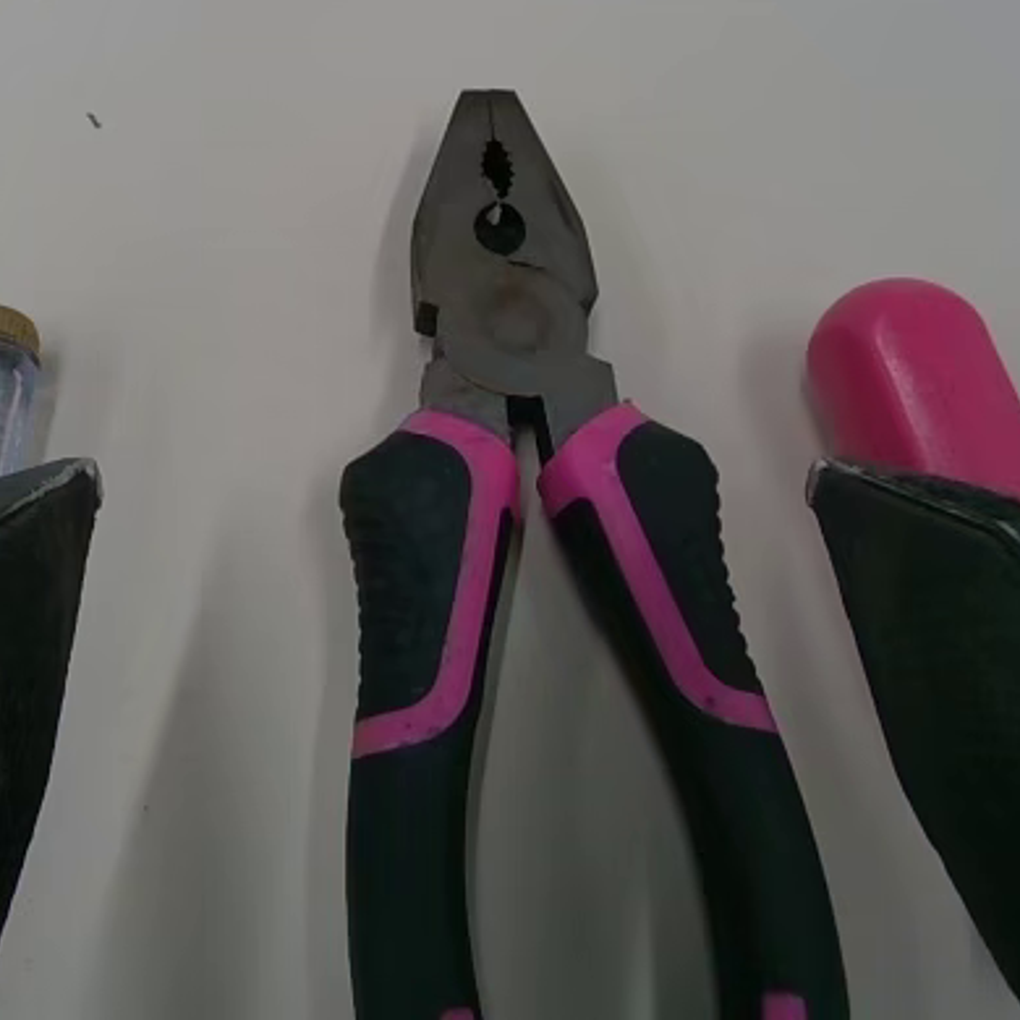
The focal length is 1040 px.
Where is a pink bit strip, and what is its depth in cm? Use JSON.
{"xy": [581, 472], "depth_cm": 13.0}
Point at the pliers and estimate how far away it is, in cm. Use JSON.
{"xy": [500, 249], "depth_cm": 15.5}
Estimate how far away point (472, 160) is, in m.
0.161
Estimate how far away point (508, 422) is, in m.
0.144
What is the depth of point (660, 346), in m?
0.160
